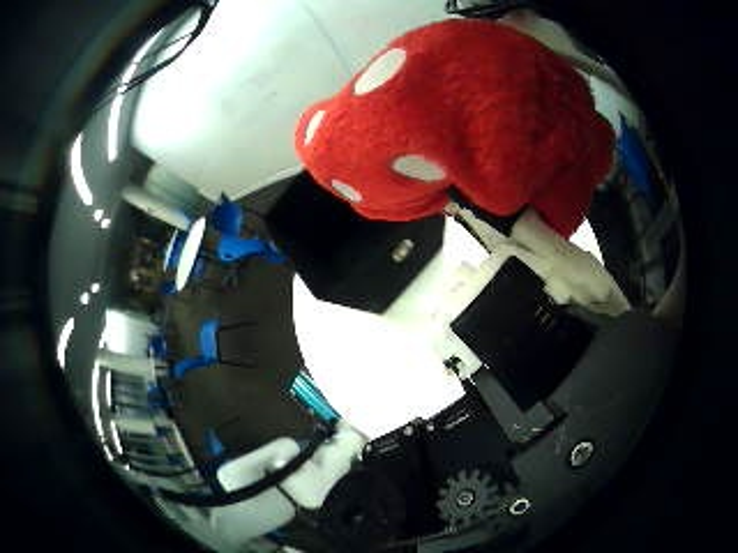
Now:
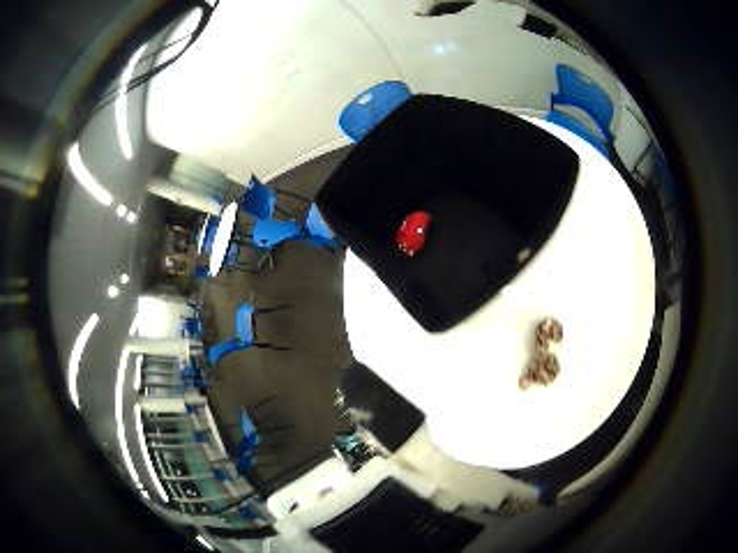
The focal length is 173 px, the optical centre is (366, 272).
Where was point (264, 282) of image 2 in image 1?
[227, 299]
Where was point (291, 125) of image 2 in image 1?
[264, 146]
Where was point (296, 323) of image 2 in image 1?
[258, 341]
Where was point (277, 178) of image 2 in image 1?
[245, 197]
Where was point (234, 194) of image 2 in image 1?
[202, 210]
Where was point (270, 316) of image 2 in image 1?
[233, 334]
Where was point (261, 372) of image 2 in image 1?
[225, 391]
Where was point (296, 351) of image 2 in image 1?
[258, 369]
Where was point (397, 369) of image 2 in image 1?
[336, 364]
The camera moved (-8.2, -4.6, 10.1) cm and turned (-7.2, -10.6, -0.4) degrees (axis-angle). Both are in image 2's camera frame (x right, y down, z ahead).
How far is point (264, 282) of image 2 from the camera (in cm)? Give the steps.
In image 1: (227, 299)
Lens distortion: too large to triangulate
Estimated depth ≈ 245.4 cm
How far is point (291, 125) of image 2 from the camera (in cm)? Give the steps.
In image 1: (264, 146)
Lens distortion: too large to triangulate
Estimated depth ≈ 191.8 cm
